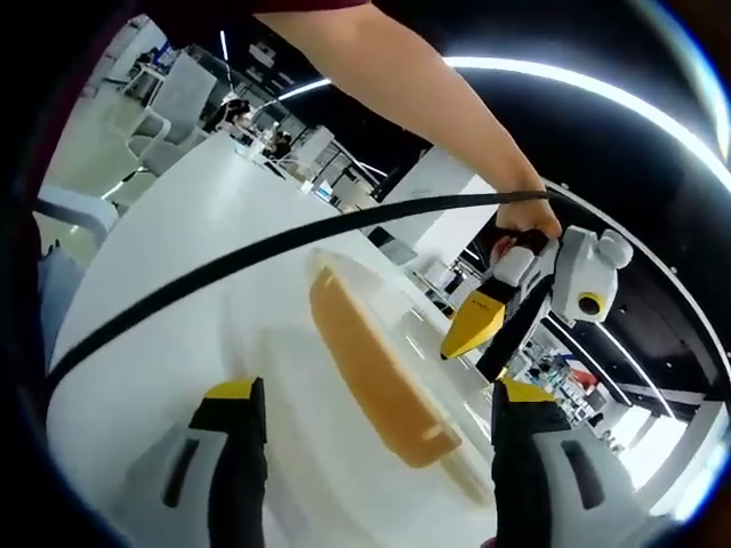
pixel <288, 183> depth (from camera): 105.9 cm.
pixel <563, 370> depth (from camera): 454.9 cm.
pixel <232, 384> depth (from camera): 8.6 cm.
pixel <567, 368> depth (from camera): 452.5 cm.
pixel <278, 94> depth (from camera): 459.3 cm.
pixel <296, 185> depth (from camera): 121.2 cm.
